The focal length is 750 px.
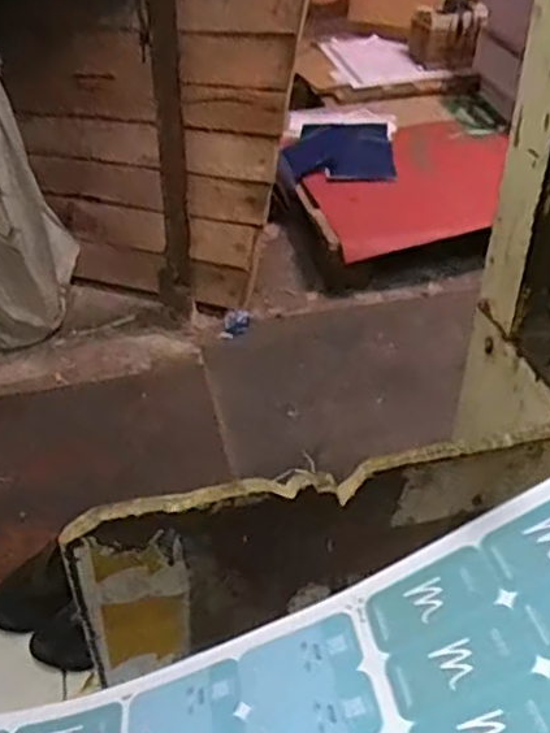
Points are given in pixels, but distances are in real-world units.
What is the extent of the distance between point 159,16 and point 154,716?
3.841 feet

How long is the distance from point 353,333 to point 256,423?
0.389 metres

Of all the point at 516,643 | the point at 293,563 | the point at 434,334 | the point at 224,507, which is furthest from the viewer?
the point at 434,334

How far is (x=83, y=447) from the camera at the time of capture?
4.564 ft

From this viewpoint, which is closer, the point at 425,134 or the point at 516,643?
the point at 516,643

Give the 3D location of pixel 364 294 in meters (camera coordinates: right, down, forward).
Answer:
(0.213, -0.167, 1.829)

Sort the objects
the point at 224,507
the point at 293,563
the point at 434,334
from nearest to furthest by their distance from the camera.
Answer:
1. the point at 224,507
2. the point at 293,563
3. the point at 434,334

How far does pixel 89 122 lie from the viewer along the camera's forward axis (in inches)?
71.58

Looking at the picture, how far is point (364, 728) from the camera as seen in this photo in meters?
0.467

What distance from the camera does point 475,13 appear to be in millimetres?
2444

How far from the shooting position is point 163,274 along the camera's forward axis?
5.364ft

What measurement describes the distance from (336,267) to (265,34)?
19.88 inches

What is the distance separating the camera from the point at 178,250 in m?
1.612

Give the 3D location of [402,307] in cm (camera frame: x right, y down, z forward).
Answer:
(29.0, -13.1, 175.5)

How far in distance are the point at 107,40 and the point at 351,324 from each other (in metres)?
0.851

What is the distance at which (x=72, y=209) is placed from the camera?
1.815m

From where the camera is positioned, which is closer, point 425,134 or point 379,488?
point 379,488

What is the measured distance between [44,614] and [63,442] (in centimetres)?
42.1

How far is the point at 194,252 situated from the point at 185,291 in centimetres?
8.4

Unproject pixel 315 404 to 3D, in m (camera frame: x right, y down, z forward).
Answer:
(0.078, 0.077, 1.473)

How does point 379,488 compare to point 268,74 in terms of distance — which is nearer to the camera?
point 379,488

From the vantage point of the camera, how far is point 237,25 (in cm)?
162.2

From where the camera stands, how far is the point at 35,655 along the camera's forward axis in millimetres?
993
